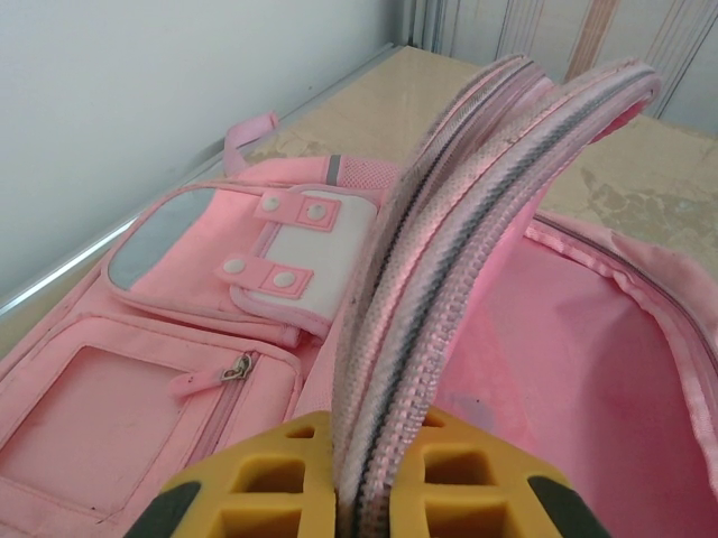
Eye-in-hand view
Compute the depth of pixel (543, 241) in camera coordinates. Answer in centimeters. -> approximately 29.9 centimetres
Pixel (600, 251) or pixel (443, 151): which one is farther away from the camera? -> pixel (600, 251)
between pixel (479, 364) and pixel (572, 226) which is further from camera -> pixel (572, 226)
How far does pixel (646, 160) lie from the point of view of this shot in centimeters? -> approximately 46.8 centimetres
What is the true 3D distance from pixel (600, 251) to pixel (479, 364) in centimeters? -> approximately 11.5 centimetres
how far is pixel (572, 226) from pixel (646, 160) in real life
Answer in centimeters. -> approximately 25.7 centimetres
